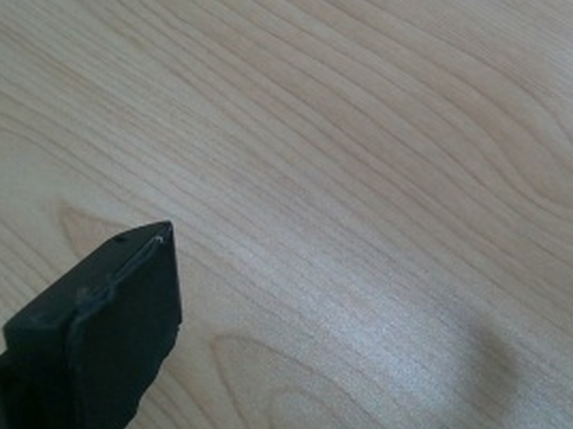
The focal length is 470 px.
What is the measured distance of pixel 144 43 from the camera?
0.547 feet

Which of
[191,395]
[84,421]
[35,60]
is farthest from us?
[35,60]

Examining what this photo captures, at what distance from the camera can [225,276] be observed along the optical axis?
0.408ft

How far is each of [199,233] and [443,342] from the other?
0.07m

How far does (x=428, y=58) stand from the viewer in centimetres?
16.3

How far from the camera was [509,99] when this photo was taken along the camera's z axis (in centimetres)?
15.4

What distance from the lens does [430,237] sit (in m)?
0.13

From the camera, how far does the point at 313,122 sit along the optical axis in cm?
14.9

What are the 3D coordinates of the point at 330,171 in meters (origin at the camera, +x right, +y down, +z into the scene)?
(0.014, -0.013, 0.140)

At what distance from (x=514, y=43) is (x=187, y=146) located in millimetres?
126

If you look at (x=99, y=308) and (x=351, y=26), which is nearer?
(x=99, y=308)

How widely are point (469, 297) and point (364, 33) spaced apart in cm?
10.5

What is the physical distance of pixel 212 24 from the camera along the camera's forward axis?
0.563ft

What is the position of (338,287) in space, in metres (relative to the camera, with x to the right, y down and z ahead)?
(0.014, 0.019, 0.122)

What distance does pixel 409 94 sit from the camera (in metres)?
0.15

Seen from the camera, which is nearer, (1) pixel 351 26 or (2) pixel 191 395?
(2) pixel 191 395

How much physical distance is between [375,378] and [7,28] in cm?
16.8

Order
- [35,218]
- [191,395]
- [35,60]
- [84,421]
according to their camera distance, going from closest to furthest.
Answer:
[84,421], [191,395], [35,218], [35,60]

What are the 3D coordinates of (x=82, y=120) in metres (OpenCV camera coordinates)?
(-0.062, -0.029, 0.150)

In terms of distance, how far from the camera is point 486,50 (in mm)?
165

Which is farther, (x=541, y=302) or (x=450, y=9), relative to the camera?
(x=450, y=9)

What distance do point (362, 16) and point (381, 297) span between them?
11.1 cm

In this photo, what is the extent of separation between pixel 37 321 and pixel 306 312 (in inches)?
2.64
